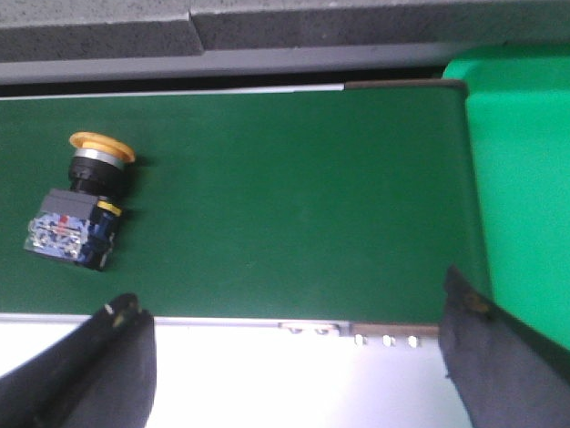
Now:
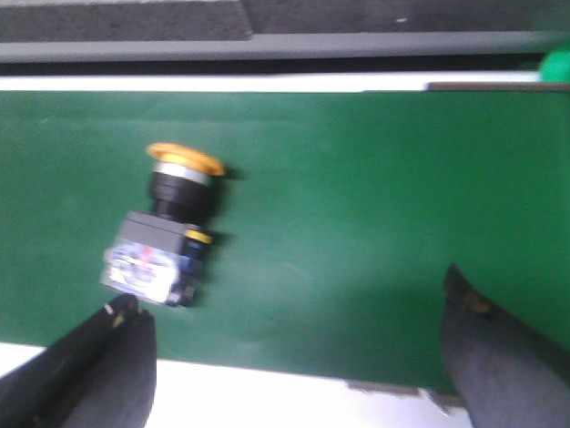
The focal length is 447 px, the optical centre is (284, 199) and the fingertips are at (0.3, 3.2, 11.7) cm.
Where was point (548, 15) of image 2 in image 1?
[441, 29]
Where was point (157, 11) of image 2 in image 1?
[122, 31]
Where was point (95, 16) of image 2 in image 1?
[68, 37]
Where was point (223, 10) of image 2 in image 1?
[177, 29]
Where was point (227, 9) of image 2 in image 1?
[180, 28]
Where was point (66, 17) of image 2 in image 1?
[42, 38]
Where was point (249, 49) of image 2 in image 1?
[201, 65]
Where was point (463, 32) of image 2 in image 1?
[377, 45]
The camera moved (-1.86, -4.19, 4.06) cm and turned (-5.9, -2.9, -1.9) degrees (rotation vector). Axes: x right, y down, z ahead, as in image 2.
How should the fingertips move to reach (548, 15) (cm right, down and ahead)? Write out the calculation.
Same point in image 1: (441, 29)
Lens distortion: small
Without the rotation = (441, 29) rotated by (5.9, 2.9, 1.9) degrees = (482, -24)
Parallax in x = 482 - 548 = -66 px
Pixels from centre = 482 - 284 = 198 px
Depth = (focal length * move right - pixels from centre * move ahead) / parallax = (447 * (-1.86) - 198 * 4.06) / (-66) = (-831.42 - 803.88) / (-66) = -1635.3 / (-66) = 24.8 cm
Right of the camera ~ 14.5 cm
Down from the camera ~ -10.1 cm
From the fingertips = (right, down, depth) - fingertips = (14.5, -10.1, 24.8) - (0.3, 3.2, 11.7) = (14.2, -13.3, 13.1) cm
Between the fingers? no
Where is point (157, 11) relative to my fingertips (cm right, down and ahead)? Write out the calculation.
Same point in image 1: (122, 31)
Lens distortion: small
Without the rotation = (122, 31) rotated by (5.9, 2.9, 1.9) degrees = (147, -26)
Parallax in y = -26 - 11 = -37 px
Pixels from centre = -26 - 199 = -225 px
Depth = (focal length * move down - pixels from centre * move ahead) / parallax = (447 * (-4.19) - (-225) * 4.06) / (-37) = (-1872.93 - (-913.5)) / (-37) = -959.43 / (-37) = 25.9 cm
Right of the camera = (x - centre x) * depth / focal length = (157 - 284) * 25.9 / 447 = -7.4 cm
Down from the camera = (y - centre y) * depth / focal length = (11 - 199) * 25.9 / 447 = -10.9 cm
From the fingertips = (right, down, depth) - fingertips = (-7.4, -10.9, 25.9) - (0.3, 3.2, 11.7) = (-7.7, -14.1, 14.2) cm
Between the fingers? no
